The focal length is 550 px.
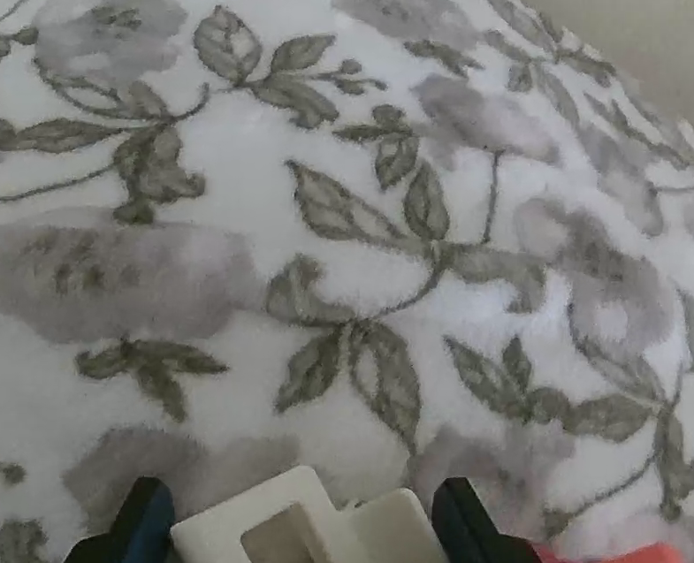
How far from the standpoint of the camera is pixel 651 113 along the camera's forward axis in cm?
28.5

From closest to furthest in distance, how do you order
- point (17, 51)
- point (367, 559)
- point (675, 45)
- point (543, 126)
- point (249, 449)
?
point (367, 559) < point (249, 449) < point (17, 51) < point (543, 126) < point (675, 45)

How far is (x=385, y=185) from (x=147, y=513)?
12.9 centimetres

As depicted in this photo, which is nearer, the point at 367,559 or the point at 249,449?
the point at 367,559

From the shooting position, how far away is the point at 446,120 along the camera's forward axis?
0.21m

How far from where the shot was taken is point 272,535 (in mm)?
101

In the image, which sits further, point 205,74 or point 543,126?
point 543,126

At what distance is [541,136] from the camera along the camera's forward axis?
228 millimetres

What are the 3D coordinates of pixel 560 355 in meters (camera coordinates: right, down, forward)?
(0.072, 0.023, 0.173)

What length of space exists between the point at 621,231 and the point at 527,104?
0.236 feet

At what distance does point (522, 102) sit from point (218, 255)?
0.561 ft

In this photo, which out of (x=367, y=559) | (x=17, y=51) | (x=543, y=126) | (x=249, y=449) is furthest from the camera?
(x=543, y=126)

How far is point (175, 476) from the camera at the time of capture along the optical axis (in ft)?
0.39

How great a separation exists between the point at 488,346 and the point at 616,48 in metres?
0.28

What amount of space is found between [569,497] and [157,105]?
0.18 meters

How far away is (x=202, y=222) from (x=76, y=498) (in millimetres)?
84

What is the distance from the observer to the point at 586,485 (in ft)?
0.50

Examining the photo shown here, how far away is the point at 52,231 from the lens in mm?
125

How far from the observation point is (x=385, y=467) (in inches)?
5.35

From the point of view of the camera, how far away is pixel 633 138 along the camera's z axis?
10.28 inches

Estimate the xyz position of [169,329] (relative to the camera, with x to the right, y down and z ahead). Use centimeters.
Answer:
(-4.5, 1.2, 13.4)

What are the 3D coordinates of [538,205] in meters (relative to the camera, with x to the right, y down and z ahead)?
(0.075, -0.031, 0.202)
